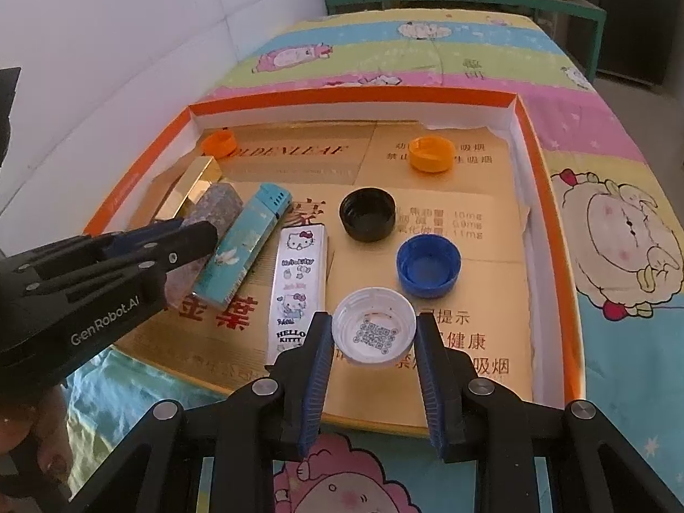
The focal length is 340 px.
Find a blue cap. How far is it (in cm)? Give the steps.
Pixel: (428, 265)
Endpoints: (395, 266), (461, 266)
Size in the image = 461 − 395 = 66 px
True size ≈ 3.1 cm
Depth = focal length × true size / size in the image = 340 × 3.1 / 66 = 16.0 cm
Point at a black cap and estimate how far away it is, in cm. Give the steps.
Pixel: (367, 214)
Endpoints: (341, 223), (396, 207)
Size in the image = √((396 − 341)² + (223 − 207)²) = 57 px
True size ≈ 3.1 cm
Depth = focal length × true size / size in the image = 340 × 3.1 / 57 = 18.5 cm
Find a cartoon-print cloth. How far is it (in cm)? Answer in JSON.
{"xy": [640, 243], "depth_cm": 16.8}
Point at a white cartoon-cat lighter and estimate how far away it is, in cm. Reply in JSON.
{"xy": [298, 282], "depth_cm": 15.7}
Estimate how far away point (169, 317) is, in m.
0.16
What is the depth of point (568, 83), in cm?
31.5
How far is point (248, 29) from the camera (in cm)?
48.0
